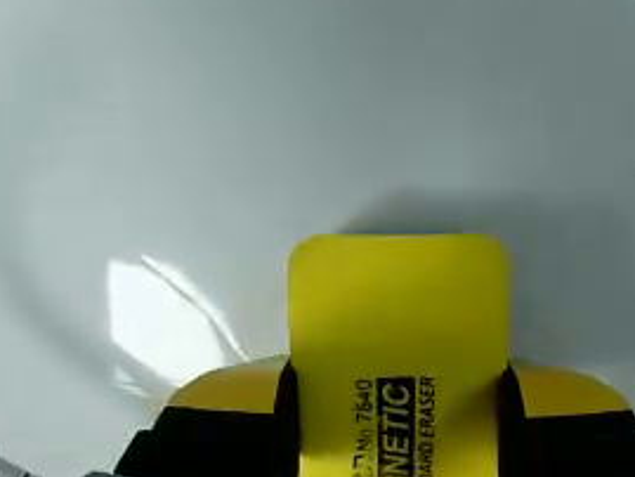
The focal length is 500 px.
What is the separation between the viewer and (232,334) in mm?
144

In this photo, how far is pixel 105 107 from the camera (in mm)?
149

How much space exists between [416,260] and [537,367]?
3.5cm

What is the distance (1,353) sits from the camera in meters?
0.160

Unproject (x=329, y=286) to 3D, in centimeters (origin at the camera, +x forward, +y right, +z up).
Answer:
(10.2, 0.2, -1.0)

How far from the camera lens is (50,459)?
0.520ft

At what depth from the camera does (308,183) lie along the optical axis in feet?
0.455

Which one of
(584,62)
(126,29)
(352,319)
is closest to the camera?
(352,319)

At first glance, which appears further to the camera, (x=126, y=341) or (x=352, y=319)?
(x=126, y=341)

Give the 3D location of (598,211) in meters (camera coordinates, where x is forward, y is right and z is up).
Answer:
(0.126, 0.080, 0.006)

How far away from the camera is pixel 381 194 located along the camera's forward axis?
13.6cm

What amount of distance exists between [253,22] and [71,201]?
83mm

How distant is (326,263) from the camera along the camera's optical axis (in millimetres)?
103

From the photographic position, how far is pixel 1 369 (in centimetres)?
16.0

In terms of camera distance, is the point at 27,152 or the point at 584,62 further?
the point at 27,152

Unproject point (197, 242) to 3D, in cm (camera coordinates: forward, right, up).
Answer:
(14.5, -3.6, -0.2)

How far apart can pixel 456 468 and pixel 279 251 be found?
75 mm

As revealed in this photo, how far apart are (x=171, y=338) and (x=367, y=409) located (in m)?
0.073

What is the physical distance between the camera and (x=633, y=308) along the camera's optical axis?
125 mm

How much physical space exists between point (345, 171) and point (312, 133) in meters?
0.014

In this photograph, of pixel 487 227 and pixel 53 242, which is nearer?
pixel 487 227

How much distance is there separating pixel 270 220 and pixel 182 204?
0.028 meters

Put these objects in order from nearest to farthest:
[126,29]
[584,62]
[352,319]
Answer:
[352,319] < [584,62] < [126,29]
